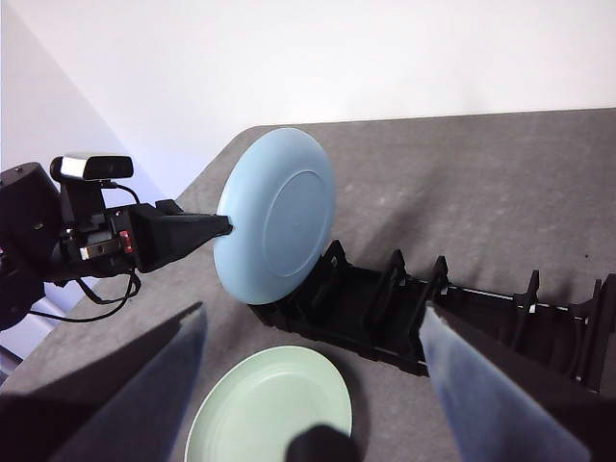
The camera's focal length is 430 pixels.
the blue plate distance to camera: 43.3 cm.
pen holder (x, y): Not found.
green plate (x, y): 270,409
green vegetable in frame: No.
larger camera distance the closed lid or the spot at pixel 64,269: No closed lid visible.
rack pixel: 385,308
